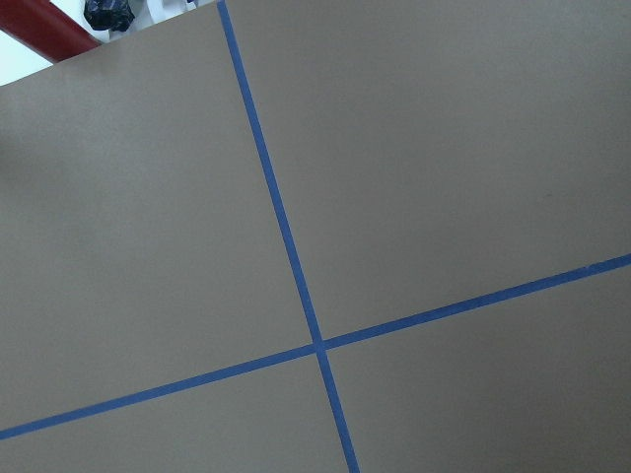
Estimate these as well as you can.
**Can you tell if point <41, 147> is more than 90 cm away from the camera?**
no

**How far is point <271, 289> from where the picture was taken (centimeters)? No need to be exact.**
48 cm

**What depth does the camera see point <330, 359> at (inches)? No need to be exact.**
18 in

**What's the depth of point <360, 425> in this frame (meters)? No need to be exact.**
0.46 m

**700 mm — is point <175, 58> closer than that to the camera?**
yes

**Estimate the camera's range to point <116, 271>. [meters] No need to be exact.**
0.51 m

